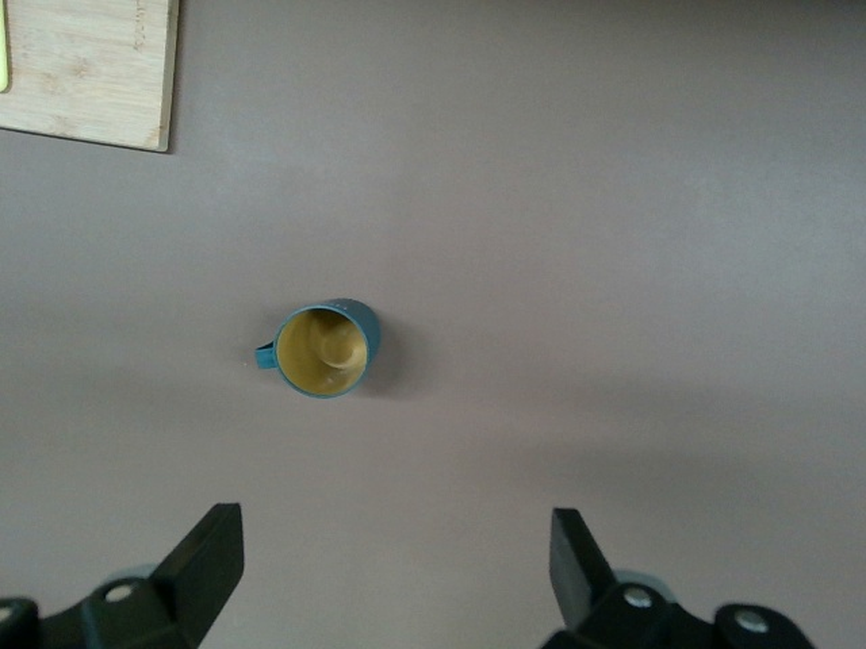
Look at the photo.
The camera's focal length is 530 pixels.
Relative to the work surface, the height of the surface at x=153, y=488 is 0mm.
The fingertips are 382mm off the work surface.
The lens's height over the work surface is 534mm.
